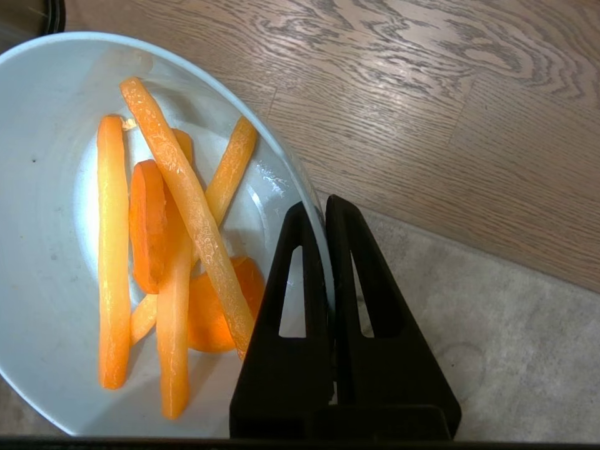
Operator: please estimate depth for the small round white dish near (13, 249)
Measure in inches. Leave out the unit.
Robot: 5.2
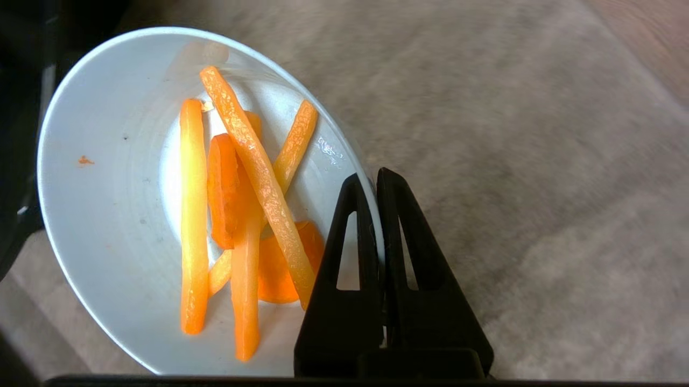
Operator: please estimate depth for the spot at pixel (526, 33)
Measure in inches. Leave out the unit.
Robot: 25.3
